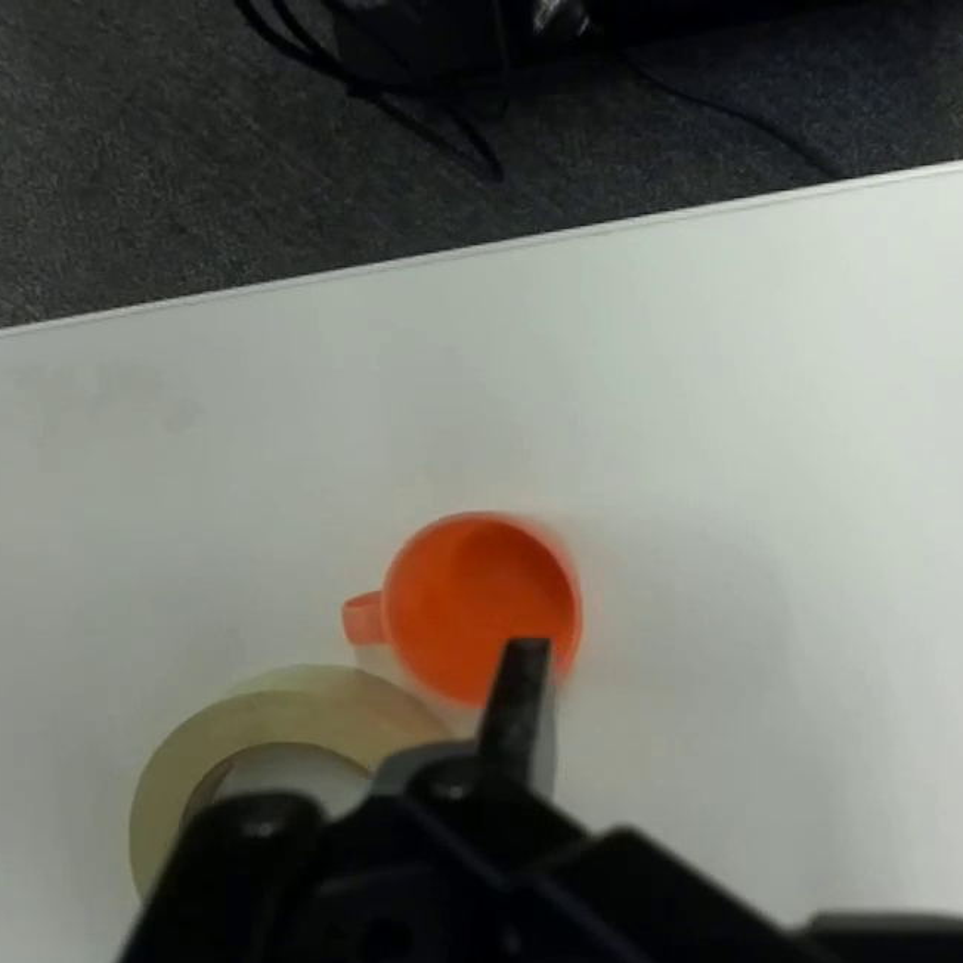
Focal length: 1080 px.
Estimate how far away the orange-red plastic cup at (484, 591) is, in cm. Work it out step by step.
Real size ≈ 6.0 cm
Opposite edges: (423, 689), (529, 521)
Size in the image = sqrt((529 - 423)^2 + (689 - 521)^2) = 199 px
Distance = focal length * real size / size in the image = 1080 * 6.0 / 199 = 32.6 cm
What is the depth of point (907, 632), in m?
0.337
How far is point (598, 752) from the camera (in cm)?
35.4
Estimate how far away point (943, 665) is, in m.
0.338
